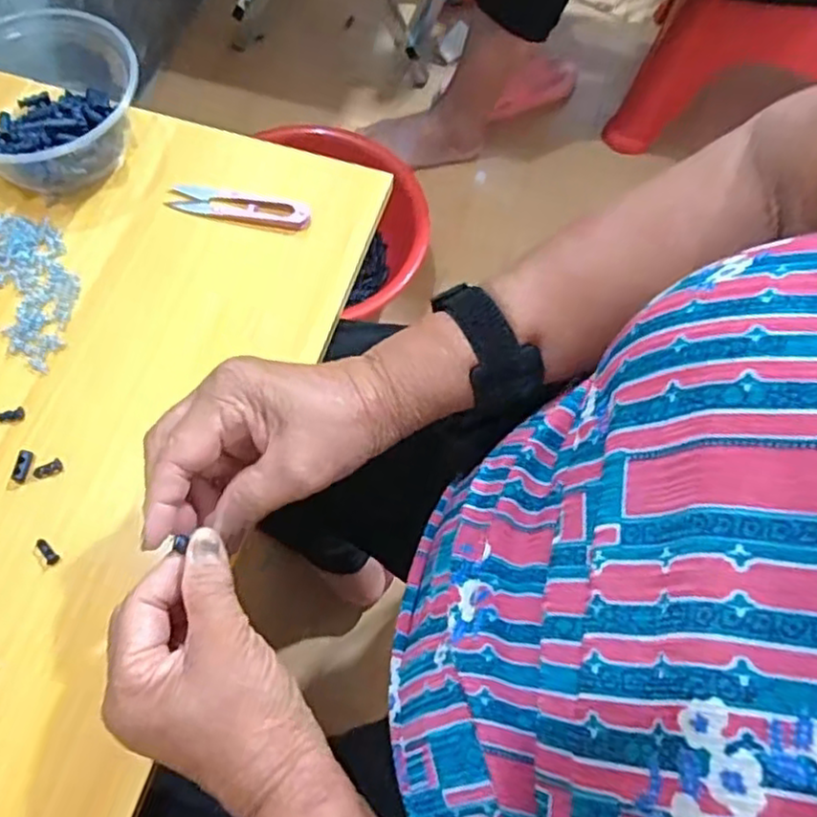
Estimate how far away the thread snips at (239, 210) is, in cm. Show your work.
Edge pixels: (170, 193), (311, 216)
Real size: about 10.1 cm
Apparent size = sqrt((311 - 170)^2 + (216 - 193)^2) = 143 px
Focal length: about 690 px
Depth = focal length * real size / apparent size = 690 * 10.1 / 143 = 48.7 cm
